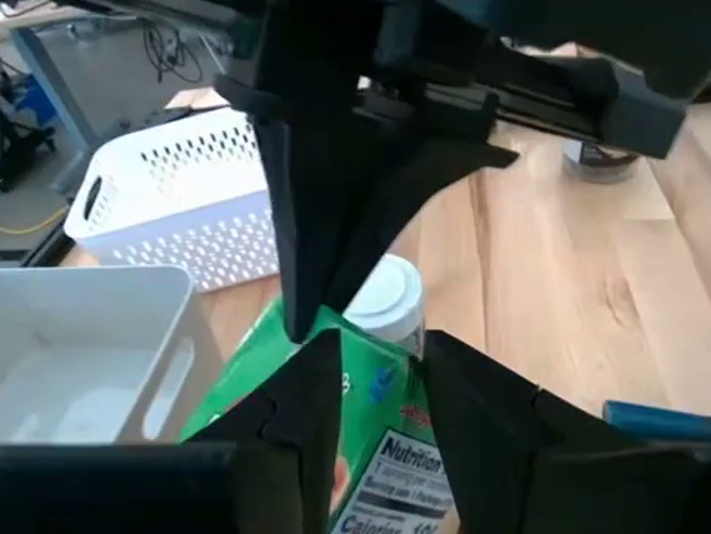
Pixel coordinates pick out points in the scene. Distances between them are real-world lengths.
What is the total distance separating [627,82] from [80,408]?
13.90 inches

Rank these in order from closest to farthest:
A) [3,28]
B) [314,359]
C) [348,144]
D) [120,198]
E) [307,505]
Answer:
[307,505] → [314,359] → [348,144] → [120,198] → [3,28]

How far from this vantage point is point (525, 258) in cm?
35.0

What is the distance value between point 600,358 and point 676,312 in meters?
0.061

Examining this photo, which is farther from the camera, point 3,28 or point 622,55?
point 3,28

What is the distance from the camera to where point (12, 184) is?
2.536 metres

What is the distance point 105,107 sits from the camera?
3.004m

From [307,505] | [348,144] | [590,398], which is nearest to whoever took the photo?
[307,505]

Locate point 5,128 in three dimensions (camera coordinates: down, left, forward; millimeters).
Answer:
(-747, 1889, 2510)

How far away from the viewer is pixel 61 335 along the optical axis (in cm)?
36.1

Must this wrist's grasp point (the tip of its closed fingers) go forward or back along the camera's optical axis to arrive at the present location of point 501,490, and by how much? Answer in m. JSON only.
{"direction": "back", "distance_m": 0.043}

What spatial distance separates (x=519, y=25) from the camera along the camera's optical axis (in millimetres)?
75

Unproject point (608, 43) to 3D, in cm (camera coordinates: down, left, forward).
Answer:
(-3.5, -4.0, 7.7)

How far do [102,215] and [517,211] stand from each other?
1.095 ft

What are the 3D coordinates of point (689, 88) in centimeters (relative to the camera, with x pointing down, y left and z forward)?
(-3.0, -5.7, 8.3)

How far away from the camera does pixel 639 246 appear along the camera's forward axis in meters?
0.340

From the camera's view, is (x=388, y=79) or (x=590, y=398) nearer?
(x=388, y=79)

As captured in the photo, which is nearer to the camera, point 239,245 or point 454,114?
point 454,114

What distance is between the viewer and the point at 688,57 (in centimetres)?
7.8

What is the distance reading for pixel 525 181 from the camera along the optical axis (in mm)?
415

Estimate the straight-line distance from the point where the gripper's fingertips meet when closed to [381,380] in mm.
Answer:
13

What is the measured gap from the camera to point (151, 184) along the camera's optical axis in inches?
17.67

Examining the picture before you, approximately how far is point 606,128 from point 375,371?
3.60 inches

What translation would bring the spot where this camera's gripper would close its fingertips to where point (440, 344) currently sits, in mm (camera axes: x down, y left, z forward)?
(-5, -10, -15)

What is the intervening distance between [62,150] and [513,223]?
306.9cm

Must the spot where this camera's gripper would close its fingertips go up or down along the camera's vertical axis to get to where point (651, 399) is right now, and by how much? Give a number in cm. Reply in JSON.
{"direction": "down", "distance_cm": 5.1}

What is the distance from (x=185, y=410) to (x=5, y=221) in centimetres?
260.8
